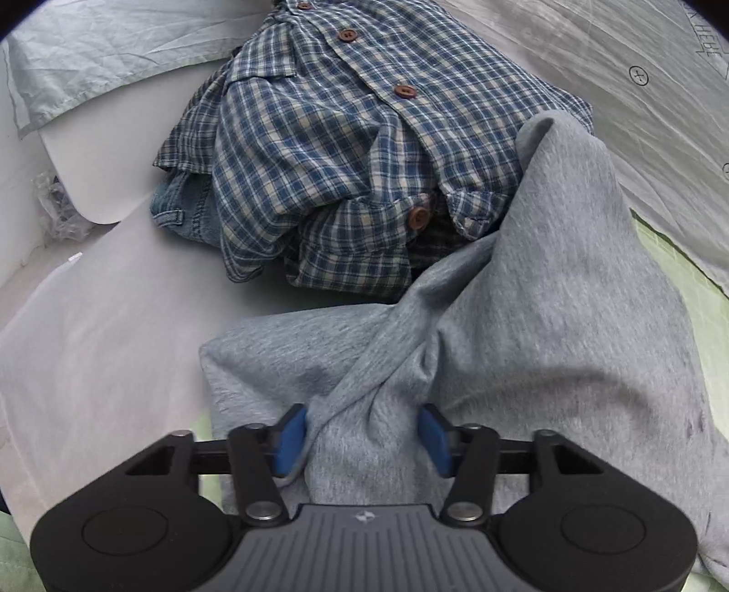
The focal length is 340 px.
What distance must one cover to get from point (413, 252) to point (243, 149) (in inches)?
4.30

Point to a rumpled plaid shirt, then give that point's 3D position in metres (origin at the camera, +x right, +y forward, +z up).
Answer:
(346, 150), at (-0.008, 0.152, 0.089)

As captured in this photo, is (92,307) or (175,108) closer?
(92,307)

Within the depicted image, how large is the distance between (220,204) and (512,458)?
6.97 inches

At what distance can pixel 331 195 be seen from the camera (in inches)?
5.88

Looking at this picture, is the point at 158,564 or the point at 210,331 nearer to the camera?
the point at 158,564

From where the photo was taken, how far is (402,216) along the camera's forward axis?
15.5 centimetres

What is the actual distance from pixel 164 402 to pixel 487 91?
0.268 metres

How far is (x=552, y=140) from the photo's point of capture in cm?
12.0

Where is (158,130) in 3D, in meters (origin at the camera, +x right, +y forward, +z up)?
(-0.206, 0.253, 0.203)

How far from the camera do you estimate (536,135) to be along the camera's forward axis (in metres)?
0.140

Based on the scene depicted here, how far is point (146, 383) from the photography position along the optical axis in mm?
186

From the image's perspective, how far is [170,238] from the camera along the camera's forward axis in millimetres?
252

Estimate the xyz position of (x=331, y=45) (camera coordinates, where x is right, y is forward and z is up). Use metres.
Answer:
(-0.021, 0.164, 0.188)

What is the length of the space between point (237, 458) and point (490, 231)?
0.156 meters

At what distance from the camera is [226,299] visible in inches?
8.84

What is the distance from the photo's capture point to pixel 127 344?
7.79 inches

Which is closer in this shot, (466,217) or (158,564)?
(158,564)
